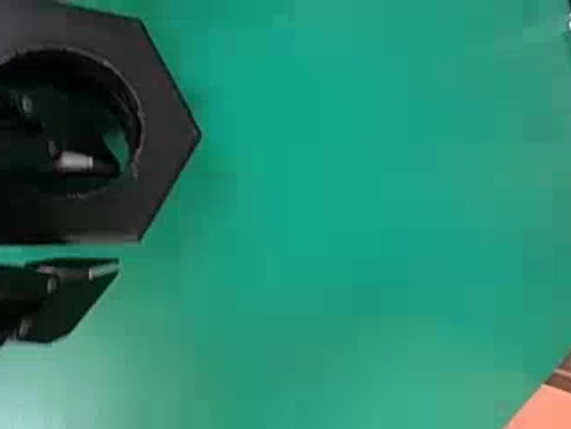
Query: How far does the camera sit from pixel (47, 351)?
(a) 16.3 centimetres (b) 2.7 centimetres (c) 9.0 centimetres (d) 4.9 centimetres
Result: (a)
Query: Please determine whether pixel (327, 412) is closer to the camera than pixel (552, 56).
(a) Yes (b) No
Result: (a)
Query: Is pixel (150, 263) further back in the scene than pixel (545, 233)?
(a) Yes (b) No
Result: (b)
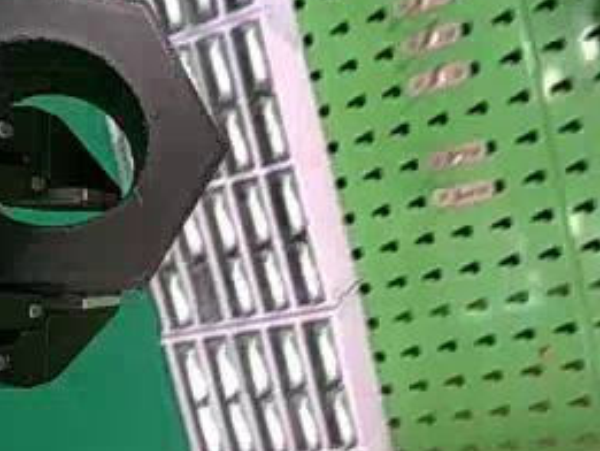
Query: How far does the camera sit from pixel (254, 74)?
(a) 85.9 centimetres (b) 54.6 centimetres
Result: (b)
